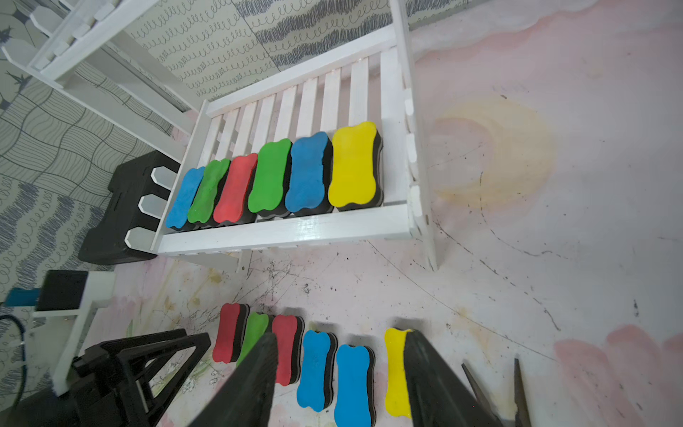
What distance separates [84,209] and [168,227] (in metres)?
0.500

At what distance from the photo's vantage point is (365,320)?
285mm

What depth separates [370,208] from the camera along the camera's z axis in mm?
176

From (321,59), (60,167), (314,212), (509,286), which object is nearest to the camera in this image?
(314,212)

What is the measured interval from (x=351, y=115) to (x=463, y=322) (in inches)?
8.92

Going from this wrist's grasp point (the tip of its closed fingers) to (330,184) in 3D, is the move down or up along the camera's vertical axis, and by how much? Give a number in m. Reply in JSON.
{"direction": "up", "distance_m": 0.070}

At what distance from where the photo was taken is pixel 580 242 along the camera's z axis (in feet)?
0.755

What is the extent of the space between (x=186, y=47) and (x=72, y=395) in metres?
0.641

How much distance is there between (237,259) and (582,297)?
1.339 feet

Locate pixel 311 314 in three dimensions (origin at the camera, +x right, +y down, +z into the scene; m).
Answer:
(-0.035, 0.131, 0.316)

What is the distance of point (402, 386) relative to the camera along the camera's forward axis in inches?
9.02

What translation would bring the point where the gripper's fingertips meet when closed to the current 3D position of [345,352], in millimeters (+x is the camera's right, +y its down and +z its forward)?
(8, 97, 167)

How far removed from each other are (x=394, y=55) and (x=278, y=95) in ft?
0.483

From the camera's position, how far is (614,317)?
0.203 metres

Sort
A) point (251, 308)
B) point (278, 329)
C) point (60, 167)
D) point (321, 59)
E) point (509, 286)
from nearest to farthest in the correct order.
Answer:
1. point (509, 286)
2. point (321, 59)
3. point (278, 329)
4. point (251, 308)
5. point (60, 167)

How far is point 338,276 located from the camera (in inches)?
12.64

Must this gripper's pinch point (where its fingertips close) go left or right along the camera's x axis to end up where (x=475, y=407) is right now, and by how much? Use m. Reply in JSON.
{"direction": "right", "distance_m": 0.034}

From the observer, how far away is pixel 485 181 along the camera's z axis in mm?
288

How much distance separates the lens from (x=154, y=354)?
223 mm

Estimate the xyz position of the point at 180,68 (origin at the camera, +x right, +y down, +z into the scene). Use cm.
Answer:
(-40.9, -34.1, 62.0)

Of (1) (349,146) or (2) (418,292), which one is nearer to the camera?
(1) (349,146)

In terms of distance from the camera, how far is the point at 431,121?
35.0cm

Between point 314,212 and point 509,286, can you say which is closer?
point 314,212

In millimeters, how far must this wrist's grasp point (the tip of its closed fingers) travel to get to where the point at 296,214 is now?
117

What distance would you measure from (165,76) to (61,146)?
0.458 metres

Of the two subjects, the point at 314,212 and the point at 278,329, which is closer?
the point at 314,212

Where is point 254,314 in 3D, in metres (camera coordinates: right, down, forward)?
(-0.116, 0.136, 0.331)
